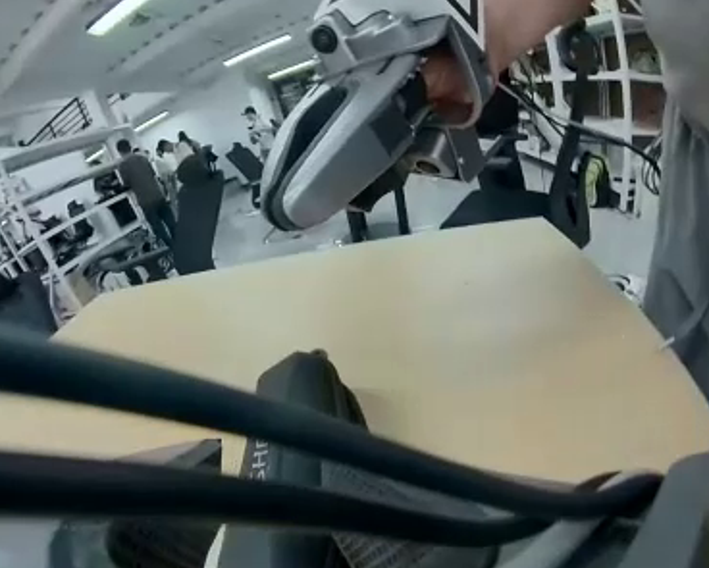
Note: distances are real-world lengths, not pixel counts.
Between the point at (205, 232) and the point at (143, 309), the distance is 981 millimeters.
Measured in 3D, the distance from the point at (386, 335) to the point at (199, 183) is 1363 millimeters.
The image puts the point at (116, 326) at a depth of 421 millimeters.
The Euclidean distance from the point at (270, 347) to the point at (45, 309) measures 934 millimeters.
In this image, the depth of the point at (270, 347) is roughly 323 millimeters.
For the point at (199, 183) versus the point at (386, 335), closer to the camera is the point at (386, 335).
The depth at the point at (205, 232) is 1320 millimeters.
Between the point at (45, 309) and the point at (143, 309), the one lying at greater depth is the point at (45, 309).
